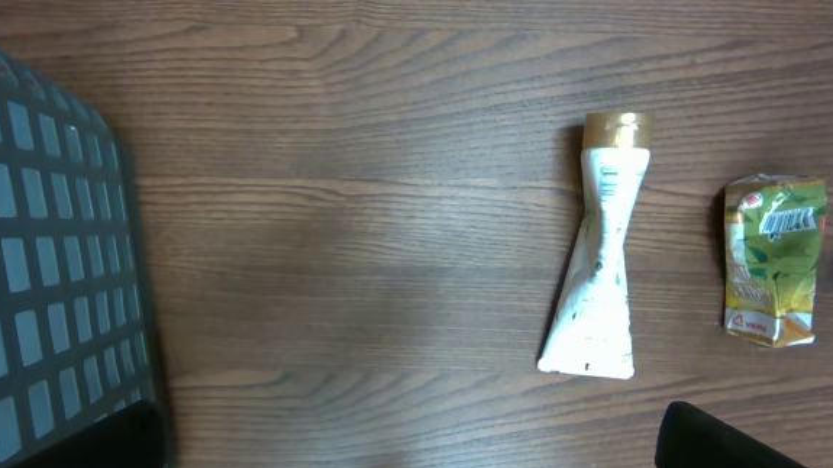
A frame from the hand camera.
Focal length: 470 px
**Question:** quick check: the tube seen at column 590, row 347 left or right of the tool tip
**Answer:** right

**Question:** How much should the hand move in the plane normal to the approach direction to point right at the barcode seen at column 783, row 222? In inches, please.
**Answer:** right 11 and down 2

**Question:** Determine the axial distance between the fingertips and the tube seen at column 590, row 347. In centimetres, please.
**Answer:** 24

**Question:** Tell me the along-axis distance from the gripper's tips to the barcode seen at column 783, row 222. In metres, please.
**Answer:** 0.26

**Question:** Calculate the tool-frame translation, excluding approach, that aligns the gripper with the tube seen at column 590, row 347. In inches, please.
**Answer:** right 6 and down 6

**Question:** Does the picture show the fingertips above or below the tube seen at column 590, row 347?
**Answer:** below

